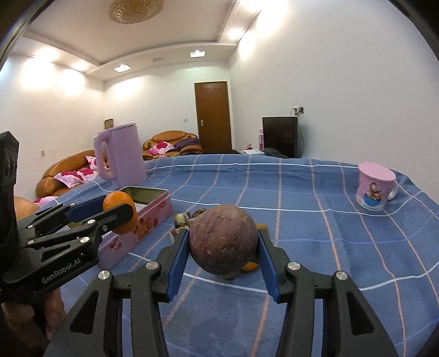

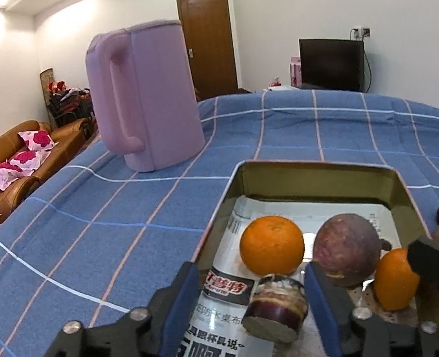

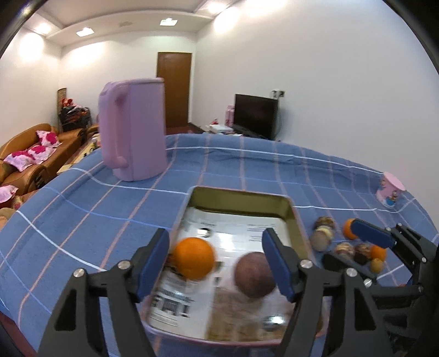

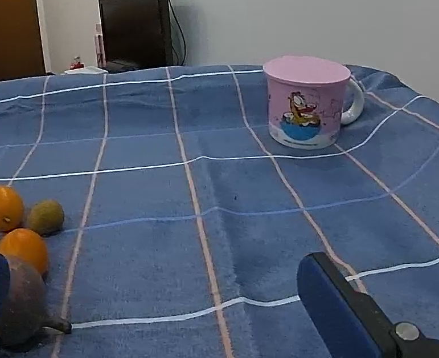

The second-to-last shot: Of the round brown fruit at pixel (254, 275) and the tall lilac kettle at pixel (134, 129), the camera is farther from the tall lilac kettle.
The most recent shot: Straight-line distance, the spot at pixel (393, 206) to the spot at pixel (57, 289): 10.4 inches.
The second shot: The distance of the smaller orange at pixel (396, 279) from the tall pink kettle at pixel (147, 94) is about 12.9 inches.
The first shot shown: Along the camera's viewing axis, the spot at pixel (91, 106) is 112.6 inches out.
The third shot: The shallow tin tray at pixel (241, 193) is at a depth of 9.6 inches.
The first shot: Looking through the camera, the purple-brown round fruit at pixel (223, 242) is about 3.6 inches away.
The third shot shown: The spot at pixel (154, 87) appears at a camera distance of 10.9 inches.
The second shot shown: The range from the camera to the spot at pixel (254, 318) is 4.1 inches.
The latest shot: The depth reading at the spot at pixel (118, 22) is 73.0 inches.
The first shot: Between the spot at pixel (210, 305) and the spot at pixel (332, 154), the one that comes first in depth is the spot at pixel (210, 305).
